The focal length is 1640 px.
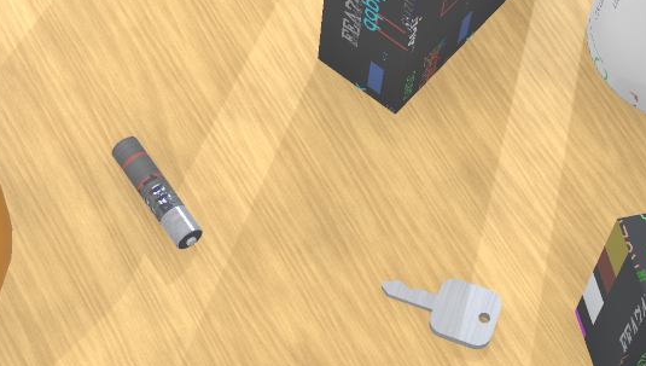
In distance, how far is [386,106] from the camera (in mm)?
594

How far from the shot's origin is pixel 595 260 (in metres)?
0.57

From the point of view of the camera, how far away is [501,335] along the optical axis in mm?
554

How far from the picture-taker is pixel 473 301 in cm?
55.6

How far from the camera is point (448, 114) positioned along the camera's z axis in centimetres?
59.6

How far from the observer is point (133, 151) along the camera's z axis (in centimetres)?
56.8

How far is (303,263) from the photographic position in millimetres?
562

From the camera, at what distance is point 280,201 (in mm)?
574

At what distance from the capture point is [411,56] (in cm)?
56.6
